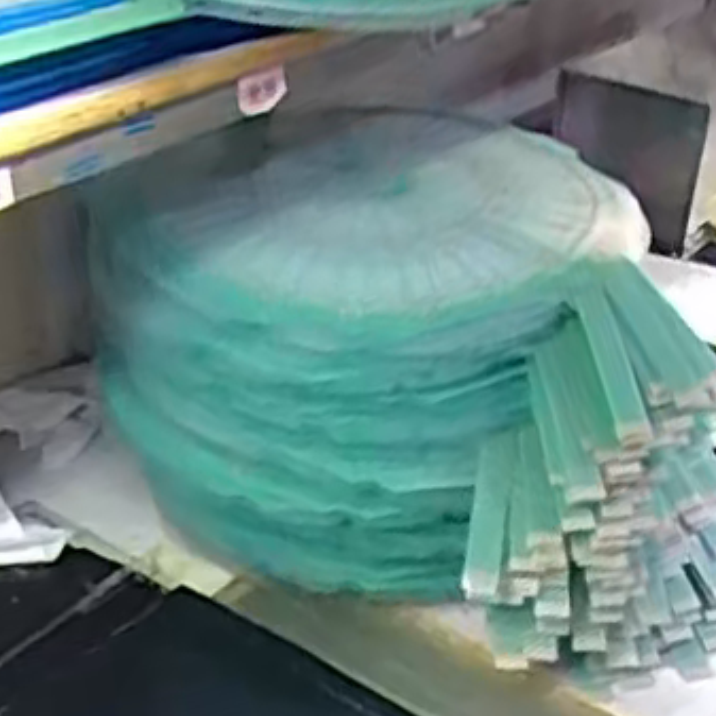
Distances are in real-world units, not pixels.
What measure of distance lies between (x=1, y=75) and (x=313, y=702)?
419 mm

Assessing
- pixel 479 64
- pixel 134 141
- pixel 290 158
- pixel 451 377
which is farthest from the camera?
pixel 479 64

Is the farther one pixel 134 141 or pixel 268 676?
pixel 268 676

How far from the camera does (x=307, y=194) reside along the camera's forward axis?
33.50 inches

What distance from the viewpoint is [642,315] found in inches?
31.10

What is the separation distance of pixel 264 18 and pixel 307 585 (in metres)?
0.402

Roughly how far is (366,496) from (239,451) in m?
0.087

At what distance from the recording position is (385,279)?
77.4cm

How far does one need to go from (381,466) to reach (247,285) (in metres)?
0.141

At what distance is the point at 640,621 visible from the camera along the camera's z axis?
780 millimetres

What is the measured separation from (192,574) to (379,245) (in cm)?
26.5

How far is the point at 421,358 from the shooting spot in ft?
2.486

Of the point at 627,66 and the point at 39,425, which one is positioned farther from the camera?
the point at 627,66

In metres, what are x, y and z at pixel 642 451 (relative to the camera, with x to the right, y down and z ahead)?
(0.172, 0.057, 0.733)

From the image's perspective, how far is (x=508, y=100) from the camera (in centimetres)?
145.2

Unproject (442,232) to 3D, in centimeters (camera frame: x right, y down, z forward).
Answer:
(5.6, -8.3, 80.7)

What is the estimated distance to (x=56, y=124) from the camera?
57.9 centimetres

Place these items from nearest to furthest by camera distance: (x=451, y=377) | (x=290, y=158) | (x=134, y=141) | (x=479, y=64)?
(x=134, y=141)
(x=451, y=377)
(x=290, y=158)
(x=479, y=64)

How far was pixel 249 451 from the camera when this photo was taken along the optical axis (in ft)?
2.580

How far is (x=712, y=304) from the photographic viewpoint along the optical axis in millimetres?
1054

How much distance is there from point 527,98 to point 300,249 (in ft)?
2.404

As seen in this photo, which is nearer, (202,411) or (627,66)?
(202,411)

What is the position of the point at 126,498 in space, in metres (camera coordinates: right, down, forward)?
(-0.174, 0.106, 0.932)
